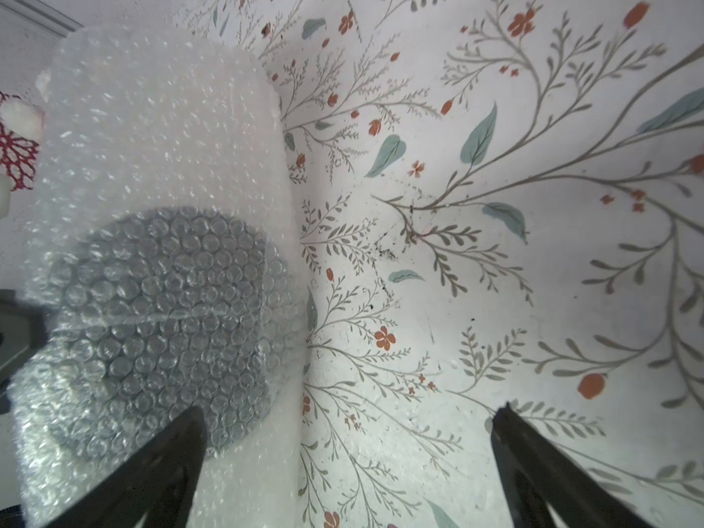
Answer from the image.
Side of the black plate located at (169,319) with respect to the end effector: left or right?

left

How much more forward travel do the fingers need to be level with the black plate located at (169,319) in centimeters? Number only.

6.5

